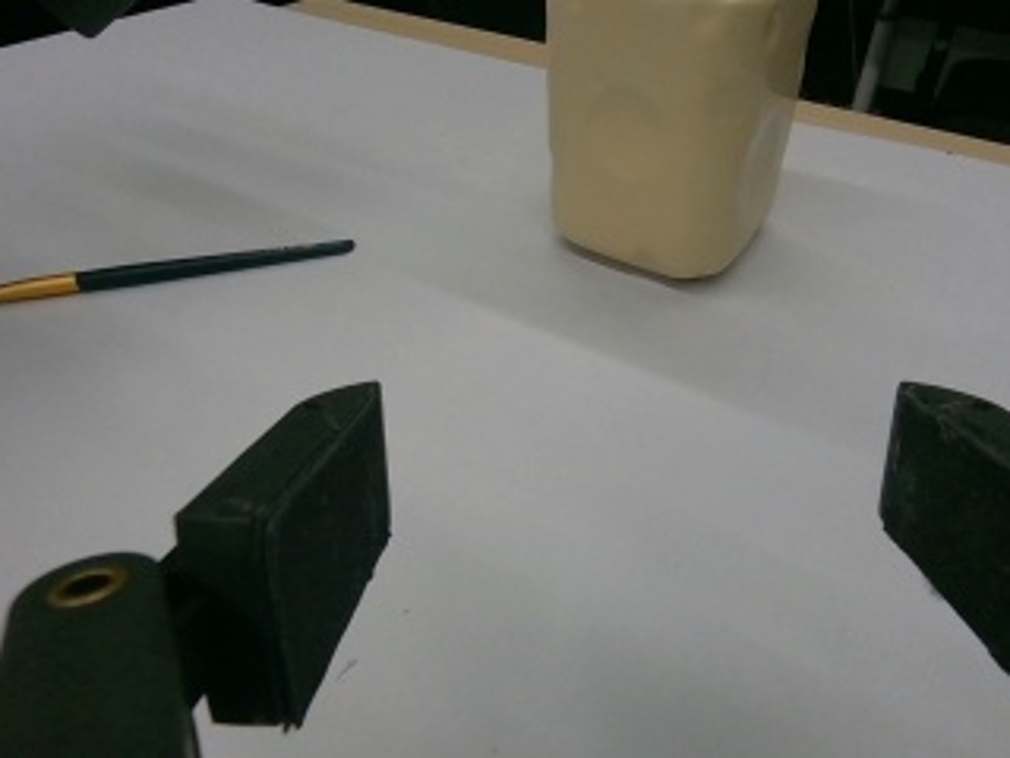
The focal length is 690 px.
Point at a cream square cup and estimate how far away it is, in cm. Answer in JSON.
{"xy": [673, 127], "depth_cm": 23.7}
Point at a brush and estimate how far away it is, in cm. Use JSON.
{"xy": [168, 273], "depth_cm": 28.3}
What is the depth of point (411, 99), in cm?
43.1
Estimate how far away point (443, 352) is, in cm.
25.4
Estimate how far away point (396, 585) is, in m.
0.185
